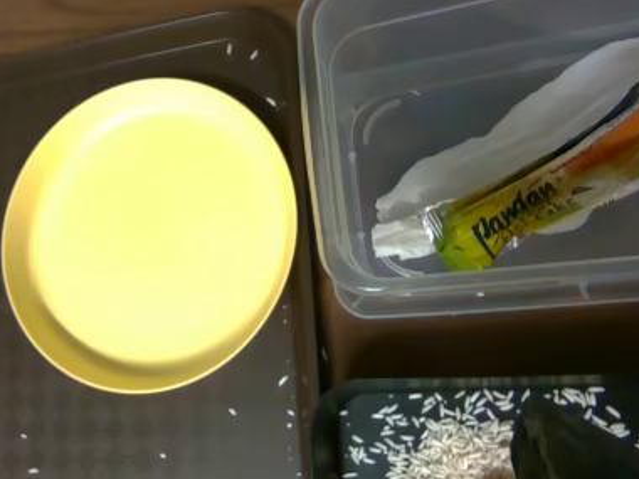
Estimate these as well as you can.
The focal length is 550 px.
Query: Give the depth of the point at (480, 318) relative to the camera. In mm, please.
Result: 292
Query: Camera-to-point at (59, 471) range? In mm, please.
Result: 300
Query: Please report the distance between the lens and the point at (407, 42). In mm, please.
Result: 278
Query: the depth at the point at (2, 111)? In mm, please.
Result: 354
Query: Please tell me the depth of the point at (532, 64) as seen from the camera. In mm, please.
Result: 310
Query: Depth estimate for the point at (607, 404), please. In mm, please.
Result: 275
